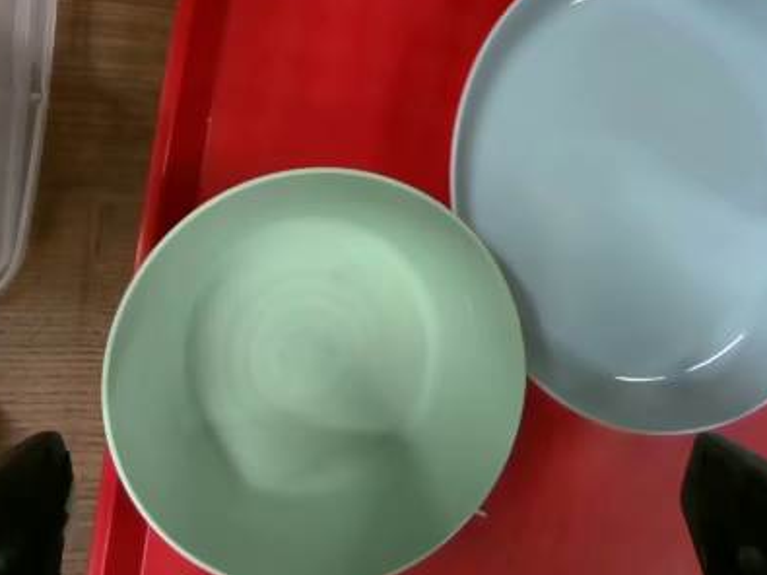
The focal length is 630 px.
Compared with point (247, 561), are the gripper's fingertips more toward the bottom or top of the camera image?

top

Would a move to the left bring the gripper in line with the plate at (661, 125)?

no

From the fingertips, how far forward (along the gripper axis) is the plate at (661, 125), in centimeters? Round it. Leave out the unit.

18

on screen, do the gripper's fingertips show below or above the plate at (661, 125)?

below

